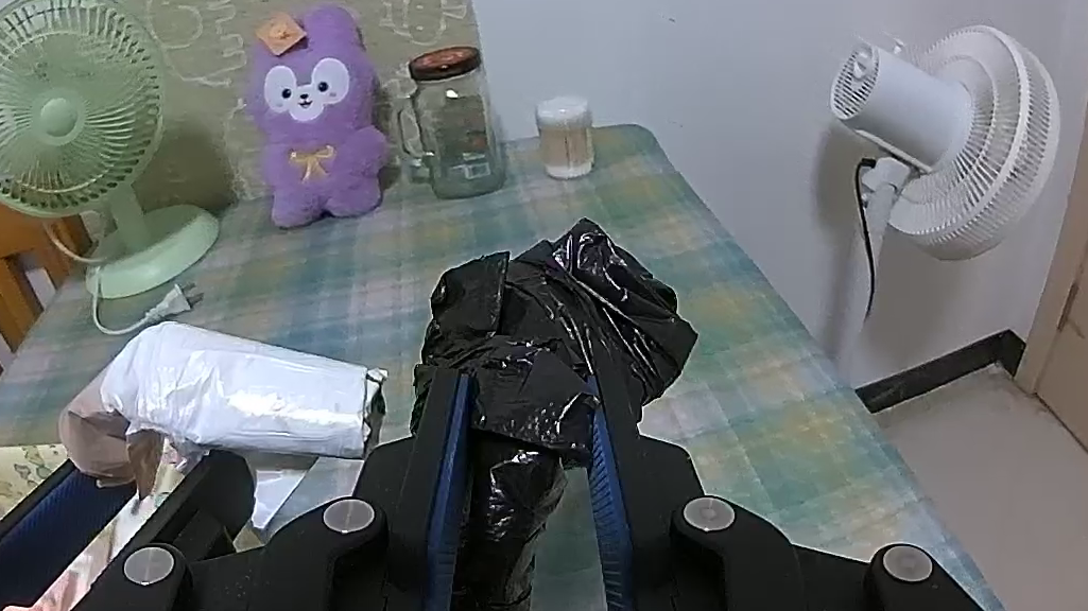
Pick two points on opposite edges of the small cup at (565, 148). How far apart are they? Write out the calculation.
True size ≈ 8.4 cm
Edge pixels: (562, 96), (567, 178)
Size in pixels = √((567 - 562)² + (178 - 96)²) = 82 px
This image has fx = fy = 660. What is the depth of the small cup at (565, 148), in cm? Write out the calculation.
Distance = focal length · true size / size in pixels = 660 · 8.4 / 82 = 67.6 cm
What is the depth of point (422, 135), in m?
0.635
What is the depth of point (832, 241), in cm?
92.0
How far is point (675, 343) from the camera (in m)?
0.143
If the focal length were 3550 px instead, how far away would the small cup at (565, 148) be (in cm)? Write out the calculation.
Distance = focal length · true size / size in pixels = 3550 · 8.4 / 82 = 363.7 cm
